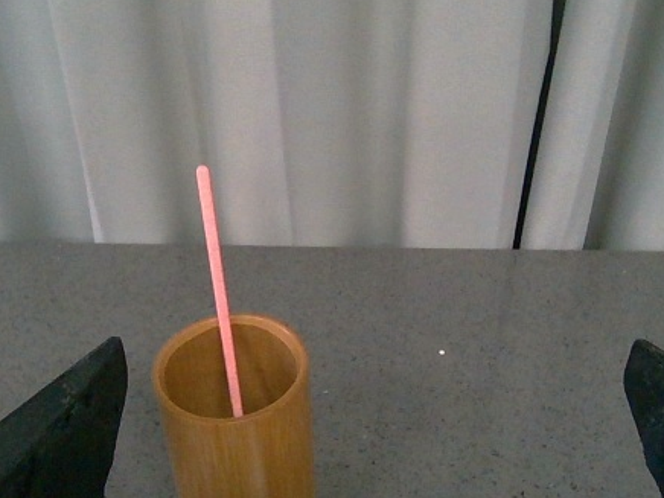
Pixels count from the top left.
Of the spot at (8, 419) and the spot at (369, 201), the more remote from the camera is the spot at (369, 201).
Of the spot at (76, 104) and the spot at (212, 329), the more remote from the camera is the spot at (76, 104).
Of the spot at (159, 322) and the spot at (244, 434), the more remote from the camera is the spot at (159, 322).
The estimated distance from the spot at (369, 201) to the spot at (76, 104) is 31.3 cm.
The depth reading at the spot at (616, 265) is 63.0 cm.
